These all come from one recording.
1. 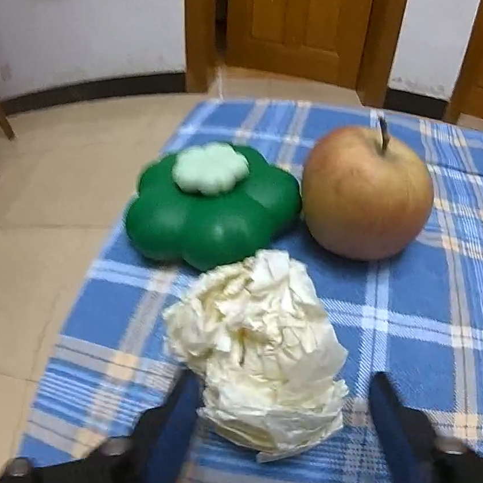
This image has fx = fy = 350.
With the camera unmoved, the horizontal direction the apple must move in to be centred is left.
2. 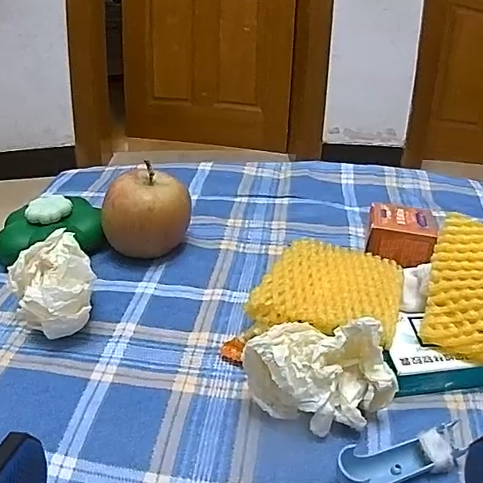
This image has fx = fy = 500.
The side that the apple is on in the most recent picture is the left.
